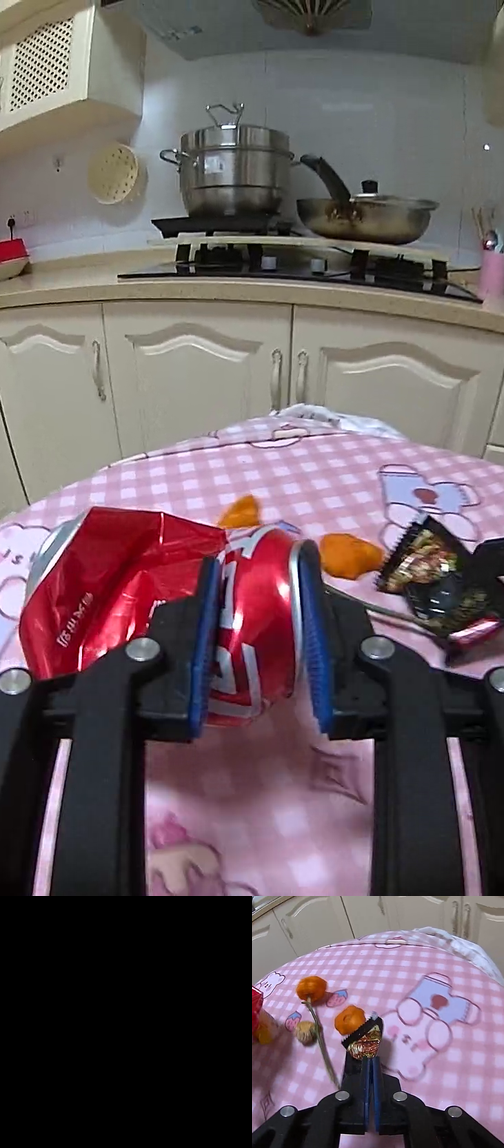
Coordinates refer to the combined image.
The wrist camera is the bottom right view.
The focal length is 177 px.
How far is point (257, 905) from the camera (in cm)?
100.2
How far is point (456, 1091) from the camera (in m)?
0.126
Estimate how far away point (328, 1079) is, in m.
0.160
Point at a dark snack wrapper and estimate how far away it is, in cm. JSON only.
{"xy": [365, 1041], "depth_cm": 14.6}
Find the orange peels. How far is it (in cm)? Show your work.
Location: (348, 1019)
Edges: (336, 1030), (362, 1009)
Size in the image = sqrt((362 - 336)^2 + (1030 - 1009)^2) = 33 px
Actual size ≈ 3.5 cm
Depth = focal length * actual size / size in the image = 177 * 3.5 / 33 = 18.8 cm
